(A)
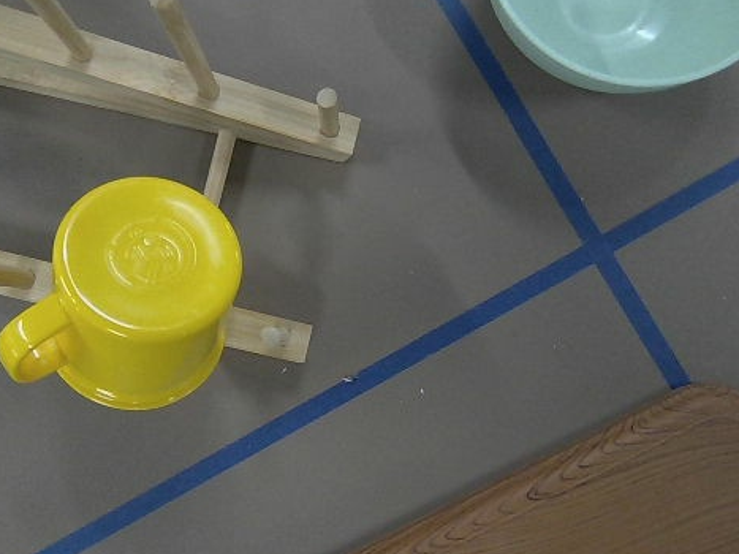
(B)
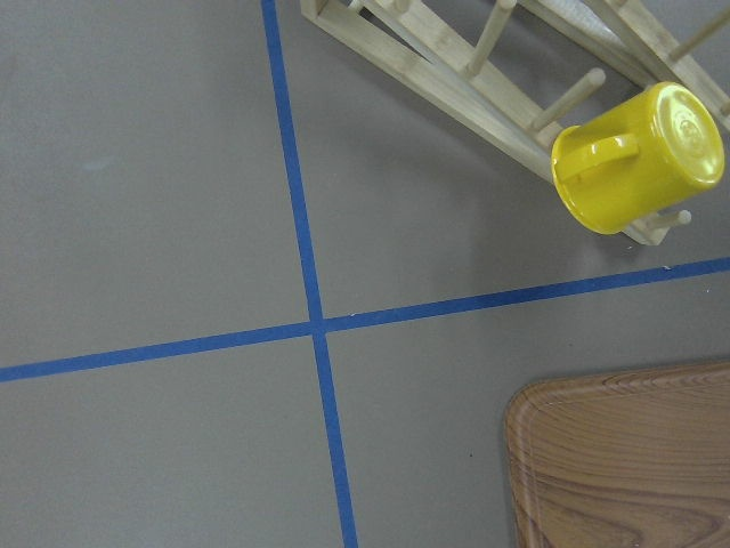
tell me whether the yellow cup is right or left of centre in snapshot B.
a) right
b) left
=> a
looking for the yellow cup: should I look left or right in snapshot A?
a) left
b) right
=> a
